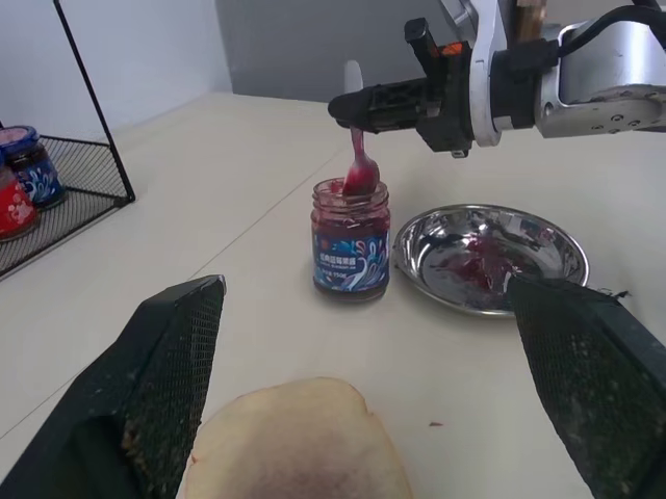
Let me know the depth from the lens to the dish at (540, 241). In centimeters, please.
Estimated at 33.1 centimeters.
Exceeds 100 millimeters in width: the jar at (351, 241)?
nope
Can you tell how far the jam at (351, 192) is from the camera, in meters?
Depth: 0.280 meters.
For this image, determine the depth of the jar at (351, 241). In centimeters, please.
27.6 centimeters.
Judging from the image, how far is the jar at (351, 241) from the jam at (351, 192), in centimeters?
3.4 centimeters
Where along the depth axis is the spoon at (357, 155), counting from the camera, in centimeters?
Close to 28.7 centimeters.
